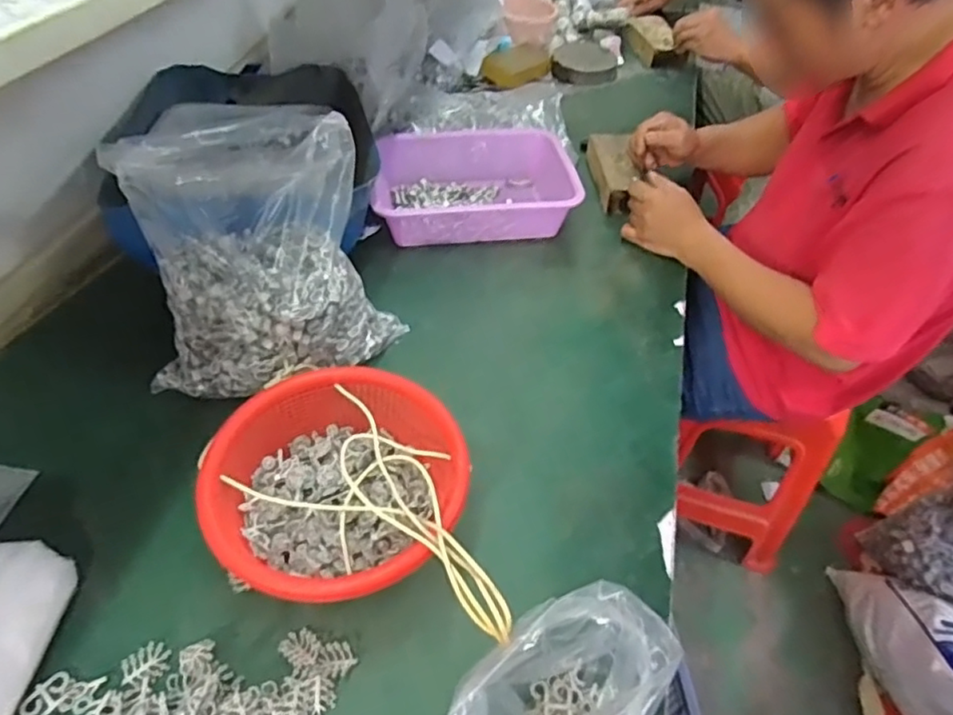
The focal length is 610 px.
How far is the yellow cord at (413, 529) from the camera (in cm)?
50.1
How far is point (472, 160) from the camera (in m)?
0.90
